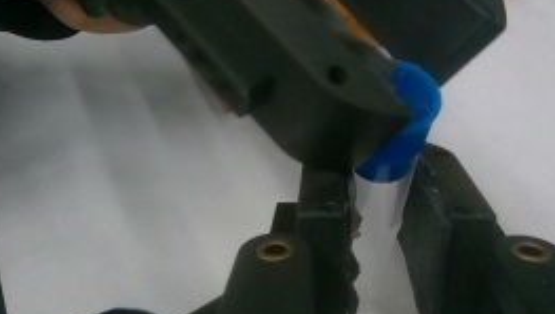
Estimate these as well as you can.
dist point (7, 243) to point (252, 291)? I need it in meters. Close to 0.235 m.
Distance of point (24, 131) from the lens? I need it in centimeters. About 29.9 cm.
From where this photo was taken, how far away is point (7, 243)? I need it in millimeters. 254 mm from the camera.
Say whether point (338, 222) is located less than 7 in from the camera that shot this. Yep.
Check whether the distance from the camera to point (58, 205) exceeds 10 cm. Yep.
